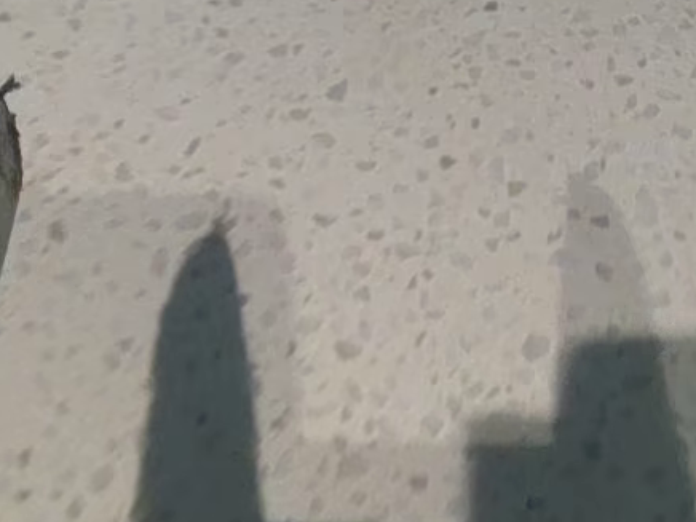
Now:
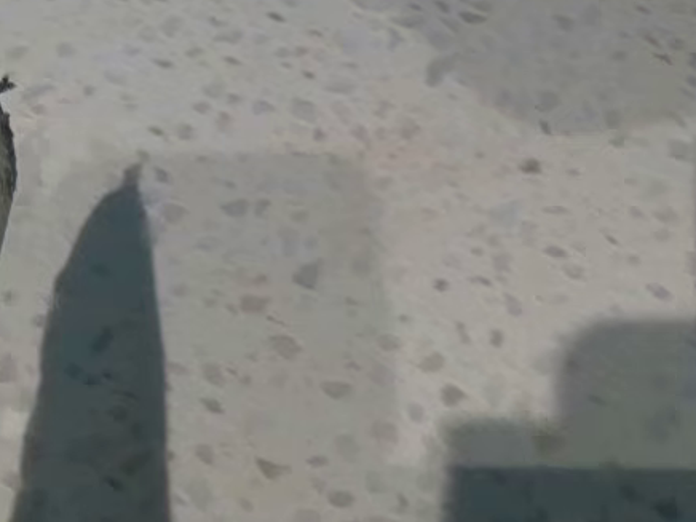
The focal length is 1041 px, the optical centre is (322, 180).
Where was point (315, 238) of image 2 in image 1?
[340, 66]
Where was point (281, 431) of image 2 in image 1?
[329, 195]
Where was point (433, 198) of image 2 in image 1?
[423, 33]
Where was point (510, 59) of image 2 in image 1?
out of view
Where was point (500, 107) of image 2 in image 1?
out of view
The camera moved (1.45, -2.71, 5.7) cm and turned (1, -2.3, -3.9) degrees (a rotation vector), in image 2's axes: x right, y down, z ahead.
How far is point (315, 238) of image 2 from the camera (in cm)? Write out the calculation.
Match in image 1: (340, 66)
Lens distortion: small
Corrected for the turn = (340, 66) rotated by (-1, 2.3, 3.9) degrees = (389, 87)
Shift in y = 87 - 238 = -151 px
Pixels from centre = 87 - 180 = -93 px
Depth = (focal length * move down - pixels from centre * move ahead) / shift = (1041 * (-2.71) - (-93) * 5.7) / (-151) = (-2821.11 - (-530.1)) / (-151) = -2291.01 / (-151) = 15.2 cm
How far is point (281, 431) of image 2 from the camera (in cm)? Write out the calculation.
Match in image 1: (329, 195)
Lens distortion: small
Corrected for the turn = (329, 195) rotated by (-1, 2.3, 3.9) degrees = (369, 215)
Shift in y = 215 - 431 = -216 px
Pixels from centre = 215 - 180 = 35 px
Depth = (focal length * move down - pixels from centre * move ahead) / shift = (1041 * (-2.71) - 35 * 5.7) / (-216) = (-2821.11 - 199.5) / (-216) = -3020.61 / (-216) = 14.0 cm
